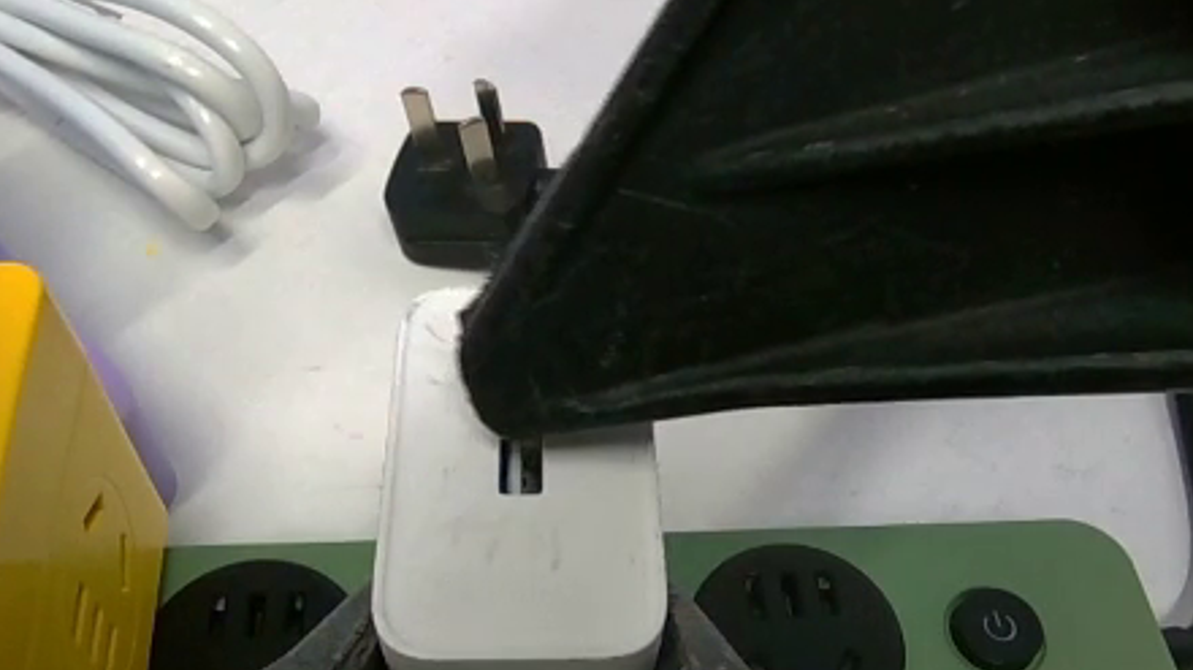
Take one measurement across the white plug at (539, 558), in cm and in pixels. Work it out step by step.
True size ≈ 3.1 cm
Edge pixels: (375, 558), (662, 558)
Size in pixels = 662 - 375 = 287 px
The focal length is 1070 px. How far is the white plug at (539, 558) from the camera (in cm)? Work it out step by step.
Distance from the camera = focal length · true size / size in pixels = 1070 · 3.1 / 287 = 11.6 cm
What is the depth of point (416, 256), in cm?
25.6
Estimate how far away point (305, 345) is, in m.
0.24
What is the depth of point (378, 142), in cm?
28.3
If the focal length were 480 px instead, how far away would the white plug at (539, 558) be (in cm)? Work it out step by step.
Distance from the camera = focal length · true size / size in pixels = 480 · 3.1 / 287 = 5.2 cm
